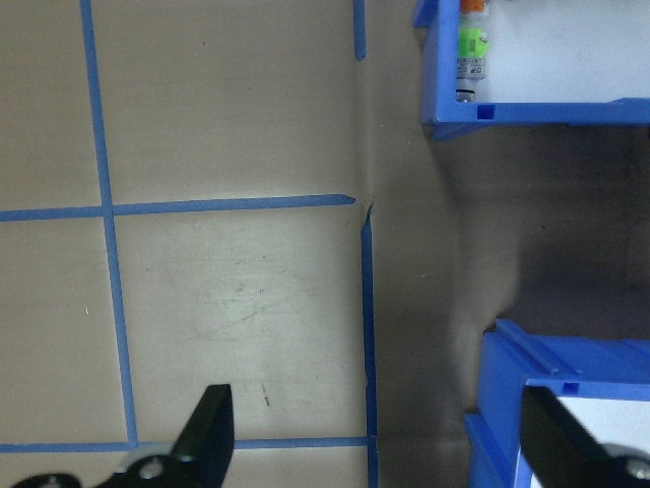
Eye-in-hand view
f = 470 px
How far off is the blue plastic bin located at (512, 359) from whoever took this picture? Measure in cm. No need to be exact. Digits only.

37

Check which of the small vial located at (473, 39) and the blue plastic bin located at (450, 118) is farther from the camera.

small vial

